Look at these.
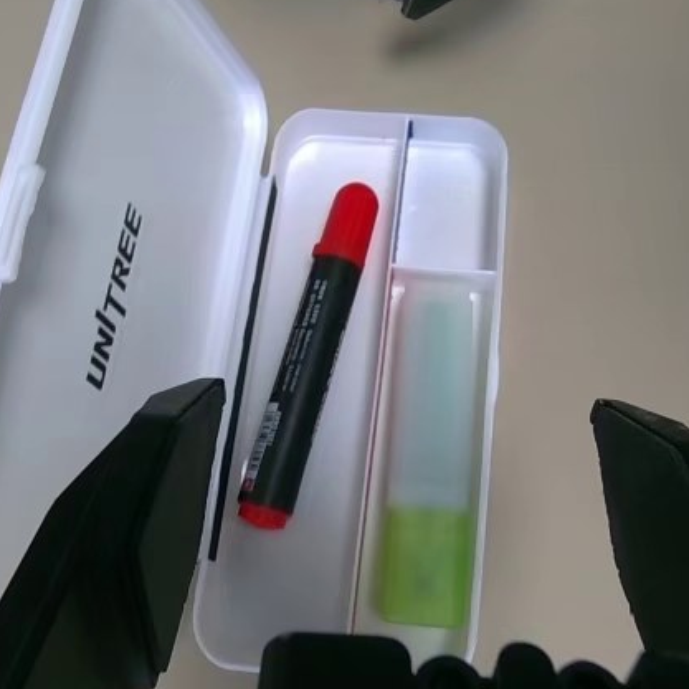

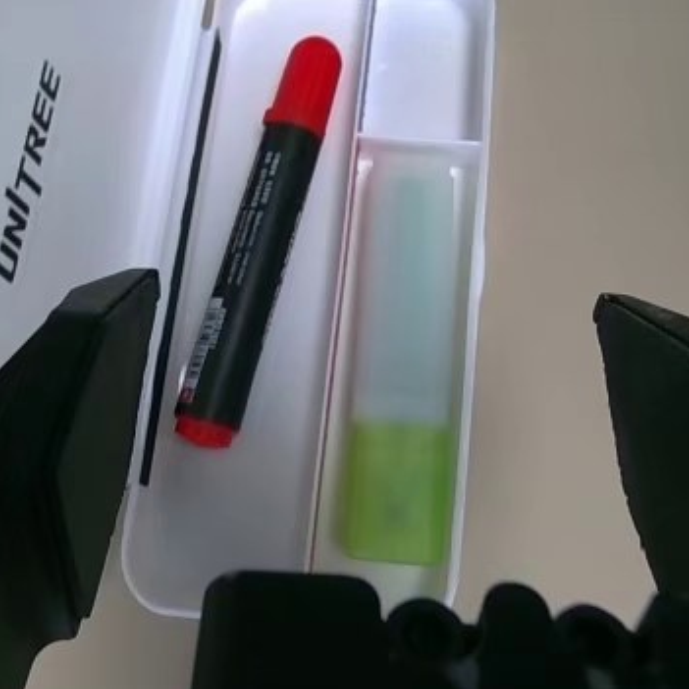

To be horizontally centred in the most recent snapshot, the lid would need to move right.
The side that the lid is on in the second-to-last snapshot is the left.
